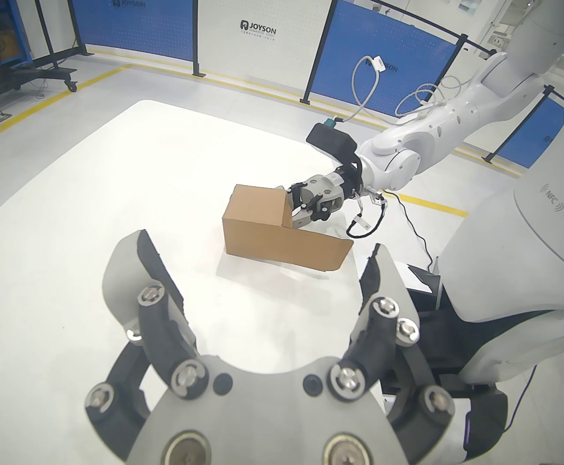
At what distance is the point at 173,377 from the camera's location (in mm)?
56

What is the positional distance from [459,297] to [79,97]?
2.84 meters

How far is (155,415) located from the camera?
51mm

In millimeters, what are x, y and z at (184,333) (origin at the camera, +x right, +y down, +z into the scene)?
(-31, 35, 75)

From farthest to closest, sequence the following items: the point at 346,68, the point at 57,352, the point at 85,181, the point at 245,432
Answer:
the point at 346,68 → the point at 85,181 → the point at 57,352 → the point at 245,432

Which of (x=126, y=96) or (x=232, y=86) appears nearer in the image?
(x=126, y=96)

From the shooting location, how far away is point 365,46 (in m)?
2.22

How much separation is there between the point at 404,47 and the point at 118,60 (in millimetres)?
3474

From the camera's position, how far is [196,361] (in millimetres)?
60

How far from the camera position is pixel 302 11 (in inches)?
81.00

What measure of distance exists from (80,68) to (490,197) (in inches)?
142.05

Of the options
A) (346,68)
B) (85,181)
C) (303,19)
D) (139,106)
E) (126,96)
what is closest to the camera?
(85,181)

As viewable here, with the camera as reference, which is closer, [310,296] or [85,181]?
[310,296]

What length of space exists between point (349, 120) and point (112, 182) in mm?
2959

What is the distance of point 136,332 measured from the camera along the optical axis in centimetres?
7.9

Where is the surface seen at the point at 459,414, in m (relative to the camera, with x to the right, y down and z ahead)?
(0.472, 0.442, 0.465)

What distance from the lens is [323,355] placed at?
0.28 m

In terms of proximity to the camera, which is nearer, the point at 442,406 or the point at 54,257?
the point at 442,406

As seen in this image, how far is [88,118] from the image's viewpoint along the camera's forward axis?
5.133ft

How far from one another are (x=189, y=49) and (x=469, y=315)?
345.4cm

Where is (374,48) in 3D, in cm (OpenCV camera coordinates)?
(118.0, -211.3, 221.9)

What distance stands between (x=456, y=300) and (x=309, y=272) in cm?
26.5

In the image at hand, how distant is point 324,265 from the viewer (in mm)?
323
